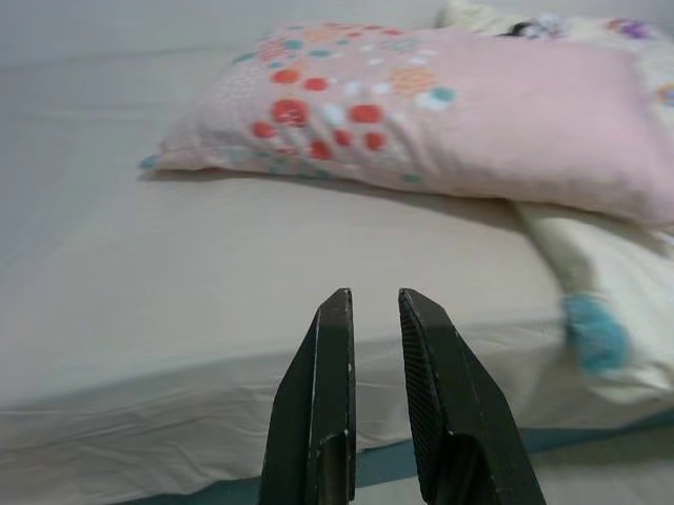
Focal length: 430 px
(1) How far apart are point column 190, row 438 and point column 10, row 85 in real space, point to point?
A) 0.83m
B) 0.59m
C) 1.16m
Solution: A
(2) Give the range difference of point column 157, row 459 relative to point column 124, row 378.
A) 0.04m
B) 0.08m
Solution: B
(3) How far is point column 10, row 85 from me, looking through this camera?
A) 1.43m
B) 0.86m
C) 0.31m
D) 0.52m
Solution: B
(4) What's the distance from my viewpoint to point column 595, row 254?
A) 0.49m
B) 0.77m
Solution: A
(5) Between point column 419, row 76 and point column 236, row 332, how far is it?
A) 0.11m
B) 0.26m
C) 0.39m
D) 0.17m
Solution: C
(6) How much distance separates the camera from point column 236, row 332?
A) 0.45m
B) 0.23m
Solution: A
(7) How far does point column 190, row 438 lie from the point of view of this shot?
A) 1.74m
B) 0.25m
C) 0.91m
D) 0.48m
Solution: D
